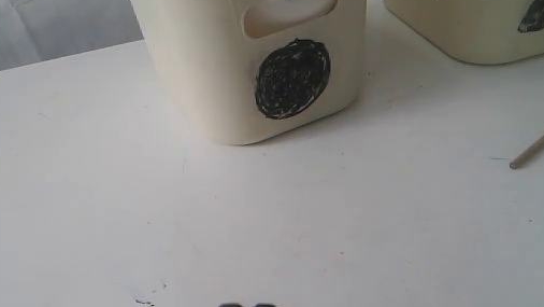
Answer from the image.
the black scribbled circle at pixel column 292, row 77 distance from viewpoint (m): 0.430
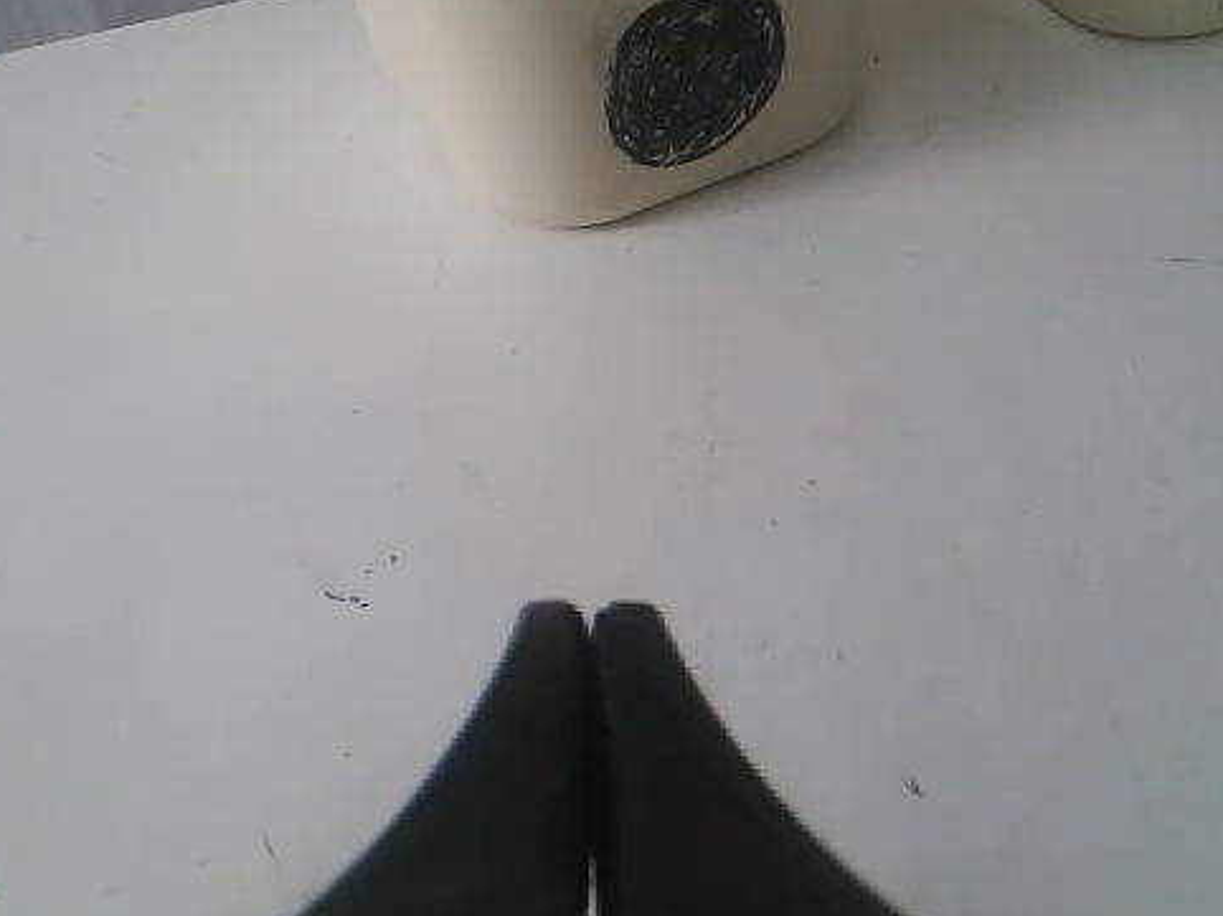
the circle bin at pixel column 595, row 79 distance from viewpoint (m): 0.408
